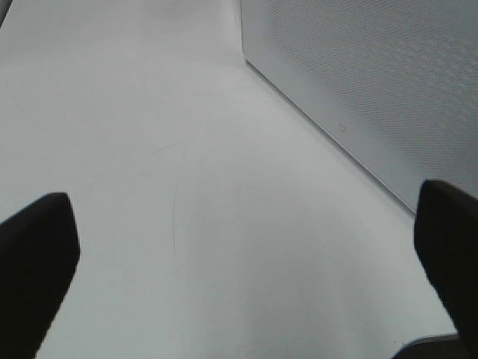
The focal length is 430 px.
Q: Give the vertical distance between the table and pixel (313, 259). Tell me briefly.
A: Pixel (313, 259) is 0 millimetres above the table.
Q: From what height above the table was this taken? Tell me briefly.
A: The camera is 356 millimetres above the table.
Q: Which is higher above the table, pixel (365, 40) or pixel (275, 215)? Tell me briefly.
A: The one that's higher is pixel (365, 40).
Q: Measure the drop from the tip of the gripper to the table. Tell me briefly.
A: The fingertips are 243 millimetres off the table.
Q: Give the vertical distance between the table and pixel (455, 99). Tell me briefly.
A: Relative to the table, the height of pixel (455, 99) is 142 millimetres.
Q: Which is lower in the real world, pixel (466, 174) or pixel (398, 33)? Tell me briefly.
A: Of pixel (466, 174) and pixel (398, 33), pixel (466, 174) is lower.
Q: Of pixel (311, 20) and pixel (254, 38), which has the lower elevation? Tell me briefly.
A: Of pixel (311, 20) and pixel (254, 38), pixel (254, 38) is lower.
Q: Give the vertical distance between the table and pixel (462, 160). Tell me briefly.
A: Relative to the table, the height of pixel (462, 160) is 100 millimetres.
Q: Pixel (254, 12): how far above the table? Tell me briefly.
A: Measured up from the table, pixel (254, 12) is at 85 millimetres.
